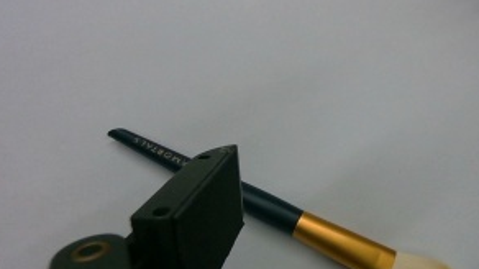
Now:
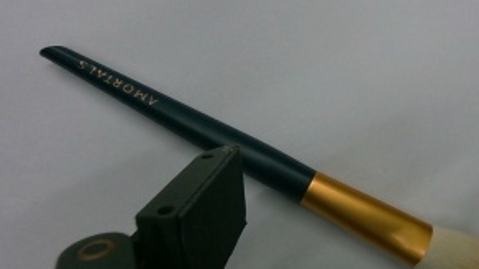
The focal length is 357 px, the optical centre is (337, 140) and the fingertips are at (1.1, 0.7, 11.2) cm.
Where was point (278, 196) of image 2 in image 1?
[275, 231]
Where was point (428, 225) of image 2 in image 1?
[393, 250]
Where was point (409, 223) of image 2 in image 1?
[377, 249]
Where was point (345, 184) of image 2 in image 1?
[326, 220]
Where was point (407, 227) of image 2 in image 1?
[376, 251]
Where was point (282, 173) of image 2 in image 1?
[277, 212]
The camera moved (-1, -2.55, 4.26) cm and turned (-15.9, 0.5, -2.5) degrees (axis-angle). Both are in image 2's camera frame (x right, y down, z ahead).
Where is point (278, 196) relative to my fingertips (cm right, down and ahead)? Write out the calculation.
In image 1: (275, 231)
Lens distortion: small
With the camera's turn undone = (275, 231) rotated by (15.9, -0.5, 2.5) degrees = (272, 127)
Shift in y = 127 - 196 = -69 px
Pixels from centre = 127 - 140 = -13 px
Depth = (focal length * move down - pixels from centre * move ahead) / shift = (357 * (-2.55) - (-13) * 4.26) / (-69) = (-910.35 - (-55.38)) / (-69) = -854.97 / (-69) = 12.4 cm
Right of the camera = (x - centre x) * depth / focal length = (278 - 337) * 12.4 / 357 = -2.0 cm
Down from the camera = (y - centre y) * depth / focal length = (196 - 140) * 12.4 / 357 = 1.9 cm
From the fingertips = (right, down, depth) - fingertips = (-2.0, 1.9, 12.4) - (1.1, 0.7, 11.2) = (-3.1, 1.2, 1.2) cm
Between the fingers? maybe
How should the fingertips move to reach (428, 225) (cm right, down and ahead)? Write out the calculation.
In image 1: (393, 250)
Lens distortion: small
With the camera's turn undone = (393, 250) rotated by (15.9, -0.5, 2.5) degrees = (385, 150)
Shift in y = 150 - 225 = -75 px
Pixels from centre = 150 - 140 = 10 px
Depth = (focal length * move down - pixels from centre * move ahead) / shift = (357 * (-2.55) - 10 * 4.26) / (-75) = (-910.35 - 42.6) / (-75) = -952.95 / (-75) = 12.7 cm
Right of the camera = (x - centre x) * depth / focal length = (428 - 337) * 12.7 / 357 = 3.2 cm
Down from the camera = (y - centre y) * depth / focal length = (225 - 140) * 12.7 / 357 = 3.0 cm
From the fingertips = (right, down, depth) - fingertips = (3.2, 3.0, 12.7) - (1.1, 0.7, 11.2) = (2.1, 2.3, 1.5) cm
Between the fingers? no
